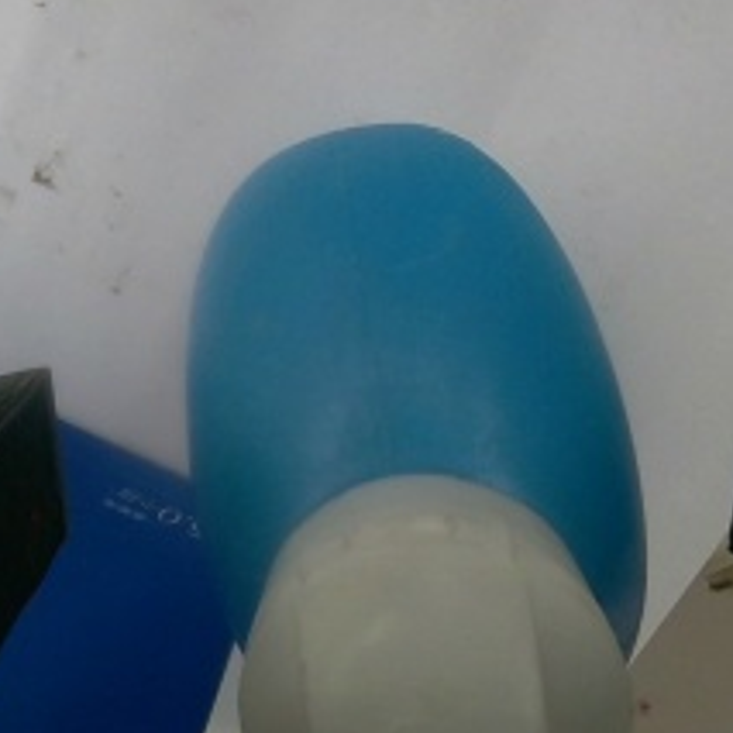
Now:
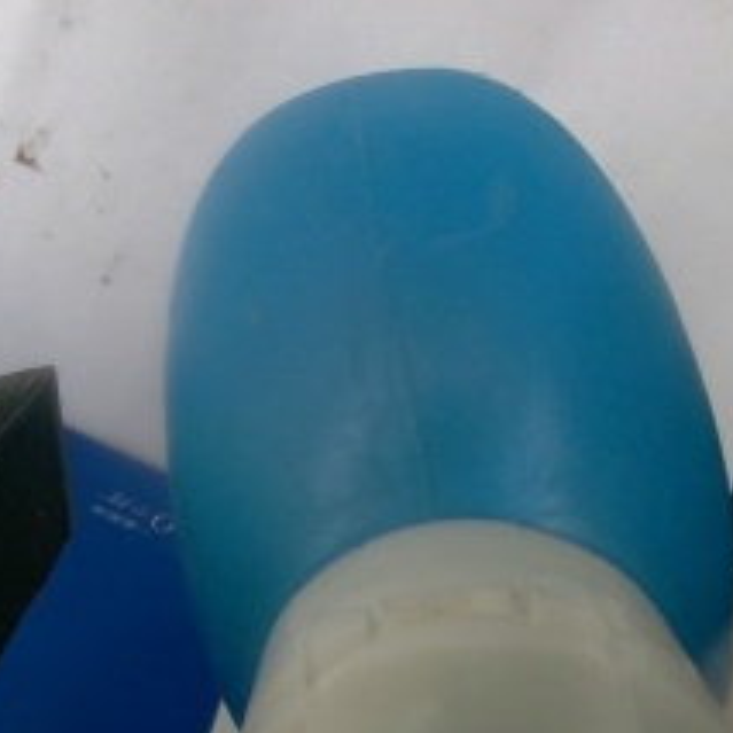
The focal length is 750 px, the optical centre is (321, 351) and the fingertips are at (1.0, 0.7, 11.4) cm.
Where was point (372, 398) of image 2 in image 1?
[349, 385]
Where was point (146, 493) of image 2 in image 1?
[153, 489]
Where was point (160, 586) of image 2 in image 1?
[166, 572]
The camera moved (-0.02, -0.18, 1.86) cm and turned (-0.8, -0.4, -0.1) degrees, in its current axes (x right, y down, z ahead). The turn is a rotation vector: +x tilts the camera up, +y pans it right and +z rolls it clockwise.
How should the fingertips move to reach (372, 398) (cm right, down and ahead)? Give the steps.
In image 1: (349, 385)
Lens distortion: small
Corrected for the turn = (349, 385) rotated by (0.8, 0.4, 0.1) degrees = (354, 375)
Shift in y = 375 - 398 = -23 px
Pixels from centre = 375 - 351 = 24 px
Depth = (focal length * move down - pixels from centre * move ahead) / shift = (750 * (-0.18) - 24 * 1.86) / (-23) = (-135 - 44.64) / (-23) = -179.64 / (-23) = 7.8 cm
Right of the camera = (x - centre x) * depth / focal length = (372 - 321) * 7.8 / 750 = 0.5 cm
Down from the camera = (y - centre y) * depth / focal length = (398 - 351) * 7.8 / 750 = 0.5 cm
Offset = (right, down, depth) - fingertips = (0.5, 0.5, 7.8) - (1.0, 0.7, 11.4) = (-0.5, -0.2, -3.6) cm
Is that point where the fingertips would close? maybe
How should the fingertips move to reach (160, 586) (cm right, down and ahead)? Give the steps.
In image 1: (166, 572)
Lens distortion: small
Corrected for the turn = (166, 572) rotated by (0.8, 0.4, 0.1) degrees = (172, 560)
Shift in y = 560 - 586 = -26 px
Pixels from centre = 560 - 351 = 209 px
Depth = (focal length * move down - pixels from centre * move ahead) / shift = (750 * (-0.18) - 209 * 1.86) / (-26) = (-135 - 388.74) / (-26) = -523.74 / (-26) = 20.1 cm
Right of the camera = (x - centre x) * depth / focal length = (160 - 321) * 20.1 / 750 = -4.3 cm
Down from the camera = (y - centre y) * depth / focal length = (586 - 351) * 20.1 / 750 = 6.3 cm
Offset = (right, down, depth) - fingertips = (-4.3, 6.3, 20.1) - (1.0, 0.7, 11.4) = (-5.3, 5.6, 8.7) cm
Is that point where the fingertips would close? no
